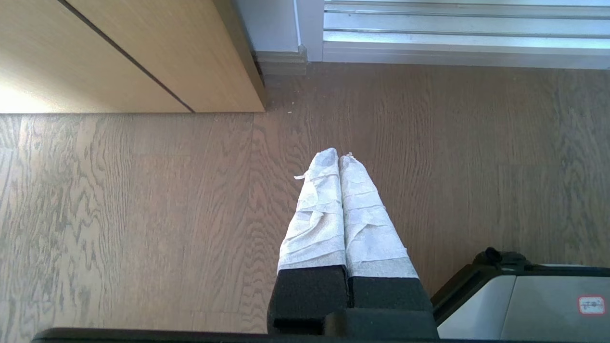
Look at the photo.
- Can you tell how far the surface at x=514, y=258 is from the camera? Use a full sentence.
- The surface at x=514, y=258 lies at roughly 21.5 in from the camera.
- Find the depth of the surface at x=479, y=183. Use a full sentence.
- The z-distance from the camera to the surface at x=479, y=183 is 26.4 in.
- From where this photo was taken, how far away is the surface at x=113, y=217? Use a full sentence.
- From where the picture was taken, the surface at x=113, y=217 is about 25.9 in away.
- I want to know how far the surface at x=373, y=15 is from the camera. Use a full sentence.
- From the viewpoint of this photo, the surface at x=373, y=15 is 25.6 in away.
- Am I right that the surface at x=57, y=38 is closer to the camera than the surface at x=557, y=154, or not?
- yes
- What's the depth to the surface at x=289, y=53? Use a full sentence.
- Looking through the camera, the surface at x=289, y=53 is about 25.4 in away.
